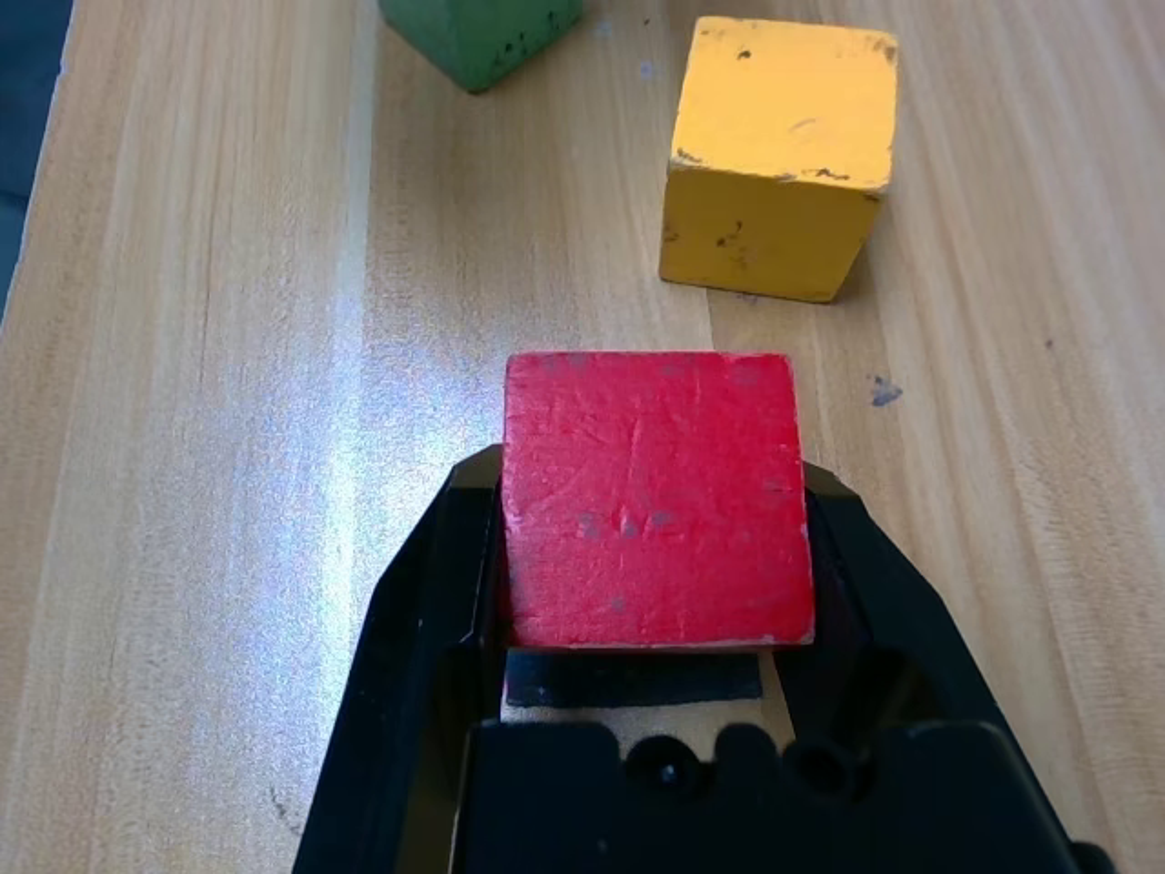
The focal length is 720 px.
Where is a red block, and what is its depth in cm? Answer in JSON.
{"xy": [652, 481], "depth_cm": 10.5}
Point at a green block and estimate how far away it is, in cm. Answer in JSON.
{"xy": [476, 37], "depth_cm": 17.4}
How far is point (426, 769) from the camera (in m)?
0.072
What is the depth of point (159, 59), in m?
0.196
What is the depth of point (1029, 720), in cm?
12.8
